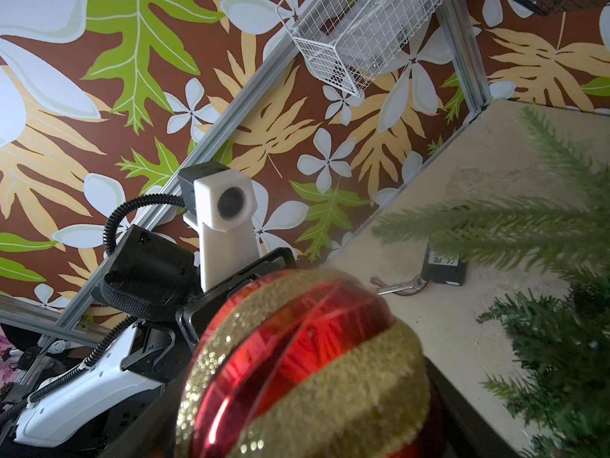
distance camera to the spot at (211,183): 16 cm.
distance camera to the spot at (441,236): 12 cm.
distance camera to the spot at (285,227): 66 cm.
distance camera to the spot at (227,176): 17 cm.
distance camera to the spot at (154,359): 26 cm.
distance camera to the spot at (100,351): 29 cm.
